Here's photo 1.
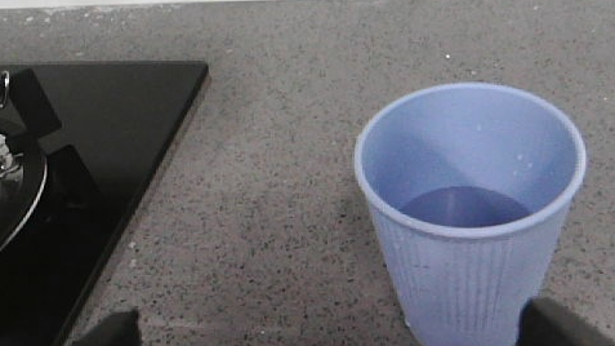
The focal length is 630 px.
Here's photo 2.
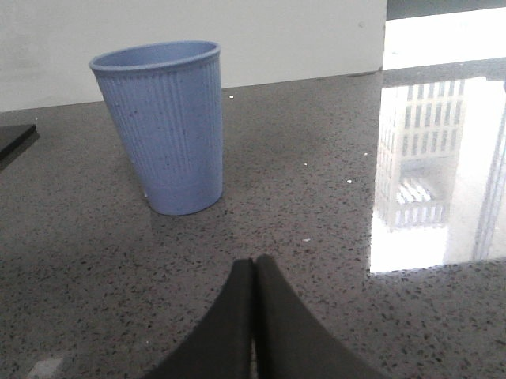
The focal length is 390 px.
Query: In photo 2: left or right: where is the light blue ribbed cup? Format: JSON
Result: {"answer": "left"}
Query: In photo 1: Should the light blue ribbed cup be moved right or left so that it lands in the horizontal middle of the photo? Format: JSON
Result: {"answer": "left"}
